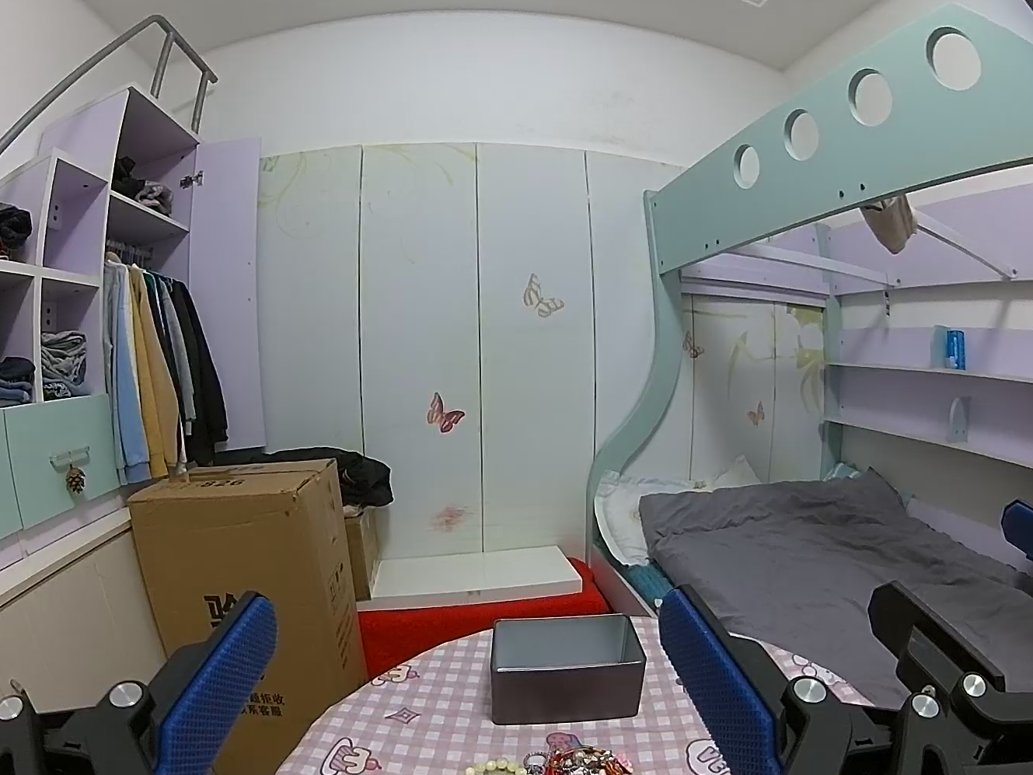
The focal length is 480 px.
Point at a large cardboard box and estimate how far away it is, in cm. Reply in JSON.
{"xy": [359, 522], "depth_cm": 129.9}
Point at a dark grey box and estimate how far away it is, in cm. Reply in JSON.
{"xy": [532, 652], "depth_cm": 47.5}
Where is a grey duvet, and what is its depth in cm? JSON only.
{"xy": [786, 561], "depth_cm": 104.7}
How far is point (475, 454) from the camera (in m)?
1.606
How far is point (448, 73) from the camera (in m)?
1.371
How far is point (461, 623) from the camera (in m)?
1.312
